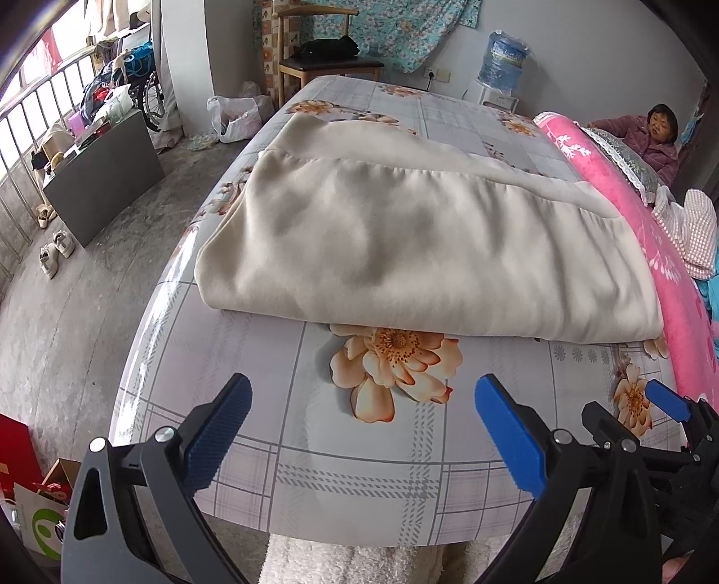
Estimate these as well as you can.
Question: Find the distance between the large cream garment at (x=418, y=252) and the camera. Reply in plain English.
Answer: The large cream garment at (x=418, y=252) is at a depth of 20.1 cm.

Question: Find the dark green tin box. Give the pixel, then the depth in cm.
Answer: I can't answer that: there isn't a dark green tin box in the photo.

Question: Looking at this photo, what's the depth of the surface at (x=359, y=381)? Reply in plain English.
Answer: Along the camera's viewing axis, the surface at (x=359, y=381) is 17.0 cm out.

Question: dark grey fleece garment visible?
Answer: No

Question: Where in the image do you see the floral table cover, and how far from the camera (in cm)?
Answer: (x=360, y=458), 14.5 cm

